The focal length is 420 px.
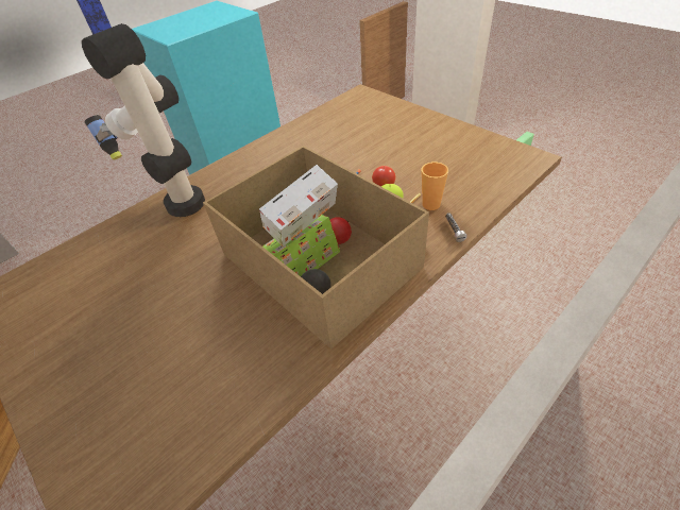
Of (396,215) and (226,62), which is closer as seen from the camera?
(396,215)

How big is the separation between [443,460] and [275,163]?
1187 mm

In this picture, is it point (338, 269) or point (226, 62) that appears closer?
point (338, 269)

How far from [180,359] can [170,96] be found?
725 mm

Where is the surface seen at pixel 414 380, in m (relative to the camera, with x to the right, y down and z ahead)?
(0.305, 0.513, 1.704)

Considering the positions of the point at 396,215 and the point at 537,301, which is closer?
the point at 396,215

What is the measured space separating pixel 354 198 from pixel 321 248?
0.512ft

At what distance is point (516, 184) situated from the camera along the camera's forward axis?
1.166 meters

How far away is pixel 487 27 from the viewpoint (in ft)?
7.919

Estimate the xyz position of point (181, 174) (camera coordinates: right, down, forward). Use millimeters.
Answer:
(-426, -215, 1123)

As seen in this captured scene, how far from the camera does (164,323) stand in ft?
3.049

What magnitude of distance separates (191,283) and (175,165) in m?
0.319

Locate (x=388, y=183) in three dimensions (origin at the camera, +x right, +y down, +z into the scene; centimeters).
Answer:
(13.4, -19.9, 116.0)

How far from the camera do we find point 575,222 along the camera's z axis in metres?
2.253

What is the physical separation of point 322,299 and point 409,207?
11.72 inches

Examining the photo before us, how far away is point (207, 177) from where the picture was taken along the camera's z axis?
1304 millimetres

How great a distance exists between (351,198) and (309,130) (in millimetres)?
528

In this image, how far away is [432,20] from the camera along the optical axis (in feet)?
8.350

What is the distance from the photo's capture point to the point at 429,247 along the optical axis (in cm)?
102.7

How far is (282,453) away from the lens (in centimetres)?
155.0

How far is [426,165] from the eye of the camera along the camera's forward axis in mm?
1072
